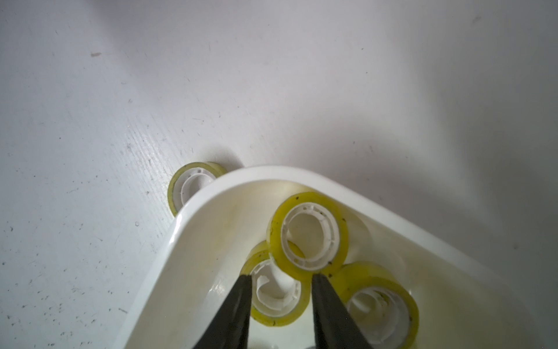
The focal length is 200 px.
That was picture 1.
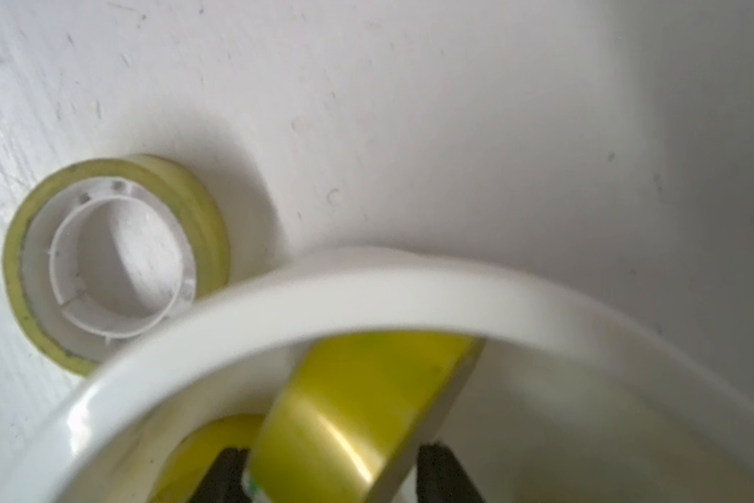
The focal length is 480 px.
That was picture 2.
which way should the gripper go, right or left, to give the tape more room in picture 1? right
